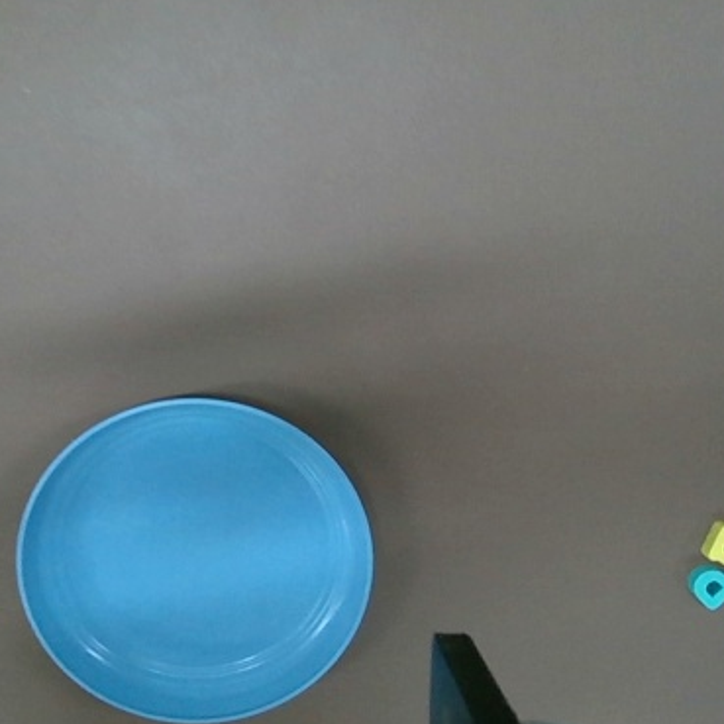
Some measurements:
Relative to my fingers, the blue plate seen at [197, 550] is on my left.
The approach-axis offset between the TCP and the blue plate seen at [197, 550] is 27.1 centimeters.
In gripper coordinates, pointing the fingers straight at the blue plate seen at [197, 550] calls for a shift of 2.5 centimeters to the left and 7.0 centimeters down.
